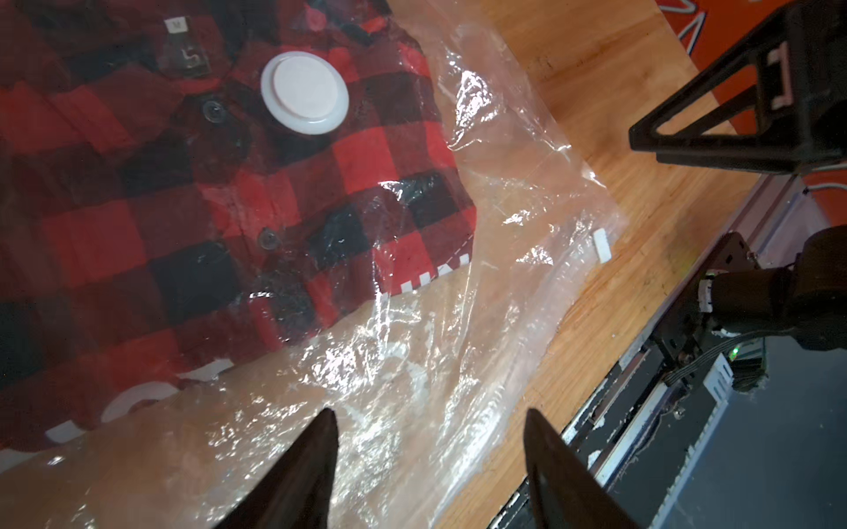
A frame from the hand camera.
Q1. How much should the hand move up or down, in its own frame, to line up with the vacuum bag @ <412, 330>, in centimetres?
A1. The up/down offset of the vacuum bag @ <412, 330> from the tool axis, in the gripper's frame, is 6.6 cm down.

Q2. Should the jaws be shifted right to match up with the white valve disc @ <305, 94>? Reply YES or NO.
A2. NO

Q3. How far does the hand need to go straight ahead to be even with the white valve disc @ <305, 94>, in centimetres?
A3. Looks like 14.4 cm.

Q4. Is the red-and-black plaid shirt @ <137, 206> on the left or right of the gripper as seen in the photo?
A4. Going by the photo, left.

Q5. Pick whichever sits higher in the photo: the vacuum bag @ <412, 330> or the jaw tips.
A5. In the photo, the vacuum bag @ <412, 330> appears higher than the jaw tips.

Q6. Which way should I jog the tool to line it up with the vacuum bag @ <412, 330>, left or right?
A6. Pretty sure it's left.

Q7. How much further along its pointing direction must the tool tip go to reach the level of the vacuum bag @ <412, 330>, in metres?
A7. 0.123 m or so.

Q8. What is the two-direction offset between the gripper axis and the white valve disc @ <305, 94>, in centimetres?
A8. It's 7.6 cm to the left and 8.9 cm up.

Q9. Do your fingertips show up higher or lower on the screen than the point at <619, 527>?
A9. The fingertips are higher in the image.

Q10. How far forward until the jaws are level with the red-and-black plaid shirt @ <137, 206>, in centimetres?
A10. 9.2 cm or so.

